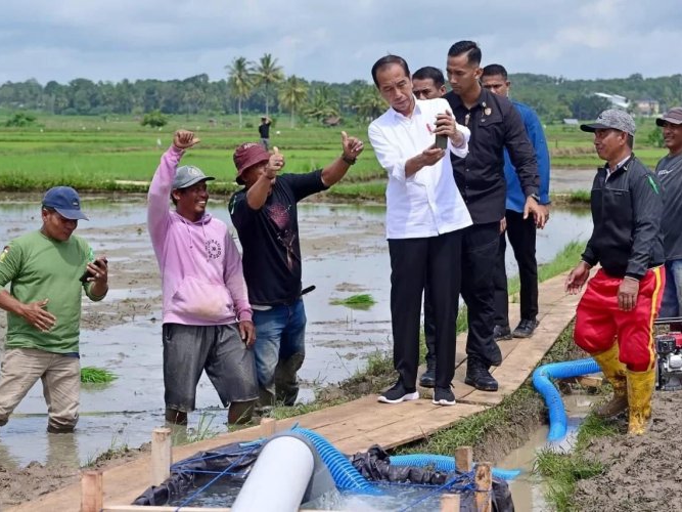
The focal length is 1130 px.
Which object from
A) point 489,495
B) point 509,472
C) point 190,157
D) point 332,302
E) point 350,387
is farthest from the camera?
point 190,157

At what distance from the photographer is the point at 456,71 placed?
662cm

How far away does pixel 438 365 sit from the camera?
6282mm

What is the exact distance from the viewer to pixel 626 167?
5.92 metres

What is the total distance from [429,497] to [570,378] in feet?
11.5

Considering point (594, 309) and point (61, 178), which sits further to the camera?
point (61, 178)

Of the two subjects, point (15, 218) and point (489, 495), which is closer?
point (489, 495)

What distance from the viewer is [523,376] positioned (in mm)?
7122

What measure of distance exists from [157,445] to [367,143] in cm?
4564

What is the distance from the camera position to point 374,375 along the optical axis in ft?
26.2

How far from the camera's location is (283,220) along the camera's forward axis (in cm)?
672

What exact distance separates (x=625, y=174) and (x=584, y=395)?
2.27 metres

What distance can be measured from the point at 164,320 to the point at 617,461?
267 centimetres

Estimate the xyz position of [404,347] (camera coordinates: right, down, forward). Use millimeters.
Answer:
(353, 509, 6268)

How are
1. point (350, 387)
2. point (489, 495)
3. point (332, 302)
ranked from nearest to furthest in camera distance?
point (489, 495) → point (350, 387) → point (332, 302)

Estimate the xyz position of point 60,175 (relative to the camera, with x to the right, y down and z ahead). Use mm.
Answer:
(-7153, -2049, 28808)

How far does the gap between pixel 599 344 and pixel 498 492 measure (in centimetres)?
200

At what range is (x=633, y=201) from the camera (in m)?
5.89

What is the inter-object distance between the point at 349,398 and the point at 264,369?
0.59m

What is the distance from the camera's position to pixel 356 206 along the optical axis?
2661 centimetres

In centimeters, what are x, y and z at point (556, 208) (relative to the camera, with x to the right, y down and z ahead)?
(489, -108, 2553)

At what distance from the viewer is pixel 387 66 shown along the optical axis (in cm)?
587

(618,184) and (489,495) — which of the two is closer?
(489,495)
